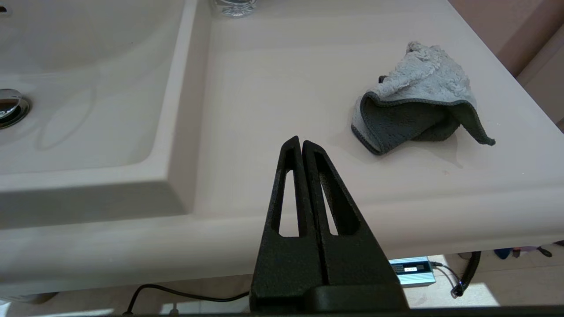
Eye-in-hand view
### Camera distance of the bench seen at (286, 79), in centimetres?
32.8 cm

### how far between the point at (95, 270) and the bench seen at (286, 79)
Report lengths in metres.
0.262 m

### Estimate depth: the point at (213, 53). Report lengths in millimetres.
357 mm

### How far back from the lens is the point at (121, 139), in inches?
12.4 in

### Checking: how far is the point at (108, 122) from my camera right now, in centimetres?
33.8 cm

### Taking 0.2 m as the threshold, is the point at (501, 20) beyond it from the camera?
Yes

